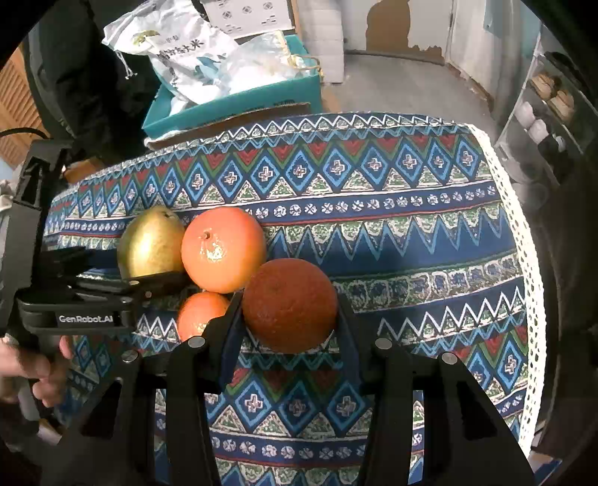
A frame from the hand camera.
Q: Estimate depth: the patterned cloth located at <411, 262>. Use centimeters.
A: The depth is 17 cm.
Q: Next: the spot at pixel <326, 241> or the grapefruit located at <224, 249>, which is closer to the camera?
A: The grapefruit located at <224, 249> is closer to the camera.
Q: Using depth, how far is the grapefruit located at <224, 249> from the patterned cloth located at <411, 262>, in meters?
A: I'd say 0.15 m.
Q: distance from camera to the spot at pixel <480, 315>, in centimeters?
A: Roughly 13 cm from the viewpoint.
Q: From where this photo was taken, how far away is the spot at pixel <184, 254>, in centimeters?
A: 16 cm, roughly.
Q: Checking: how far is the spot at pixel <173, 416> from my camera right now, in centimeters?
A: Estimated at 4 cm.
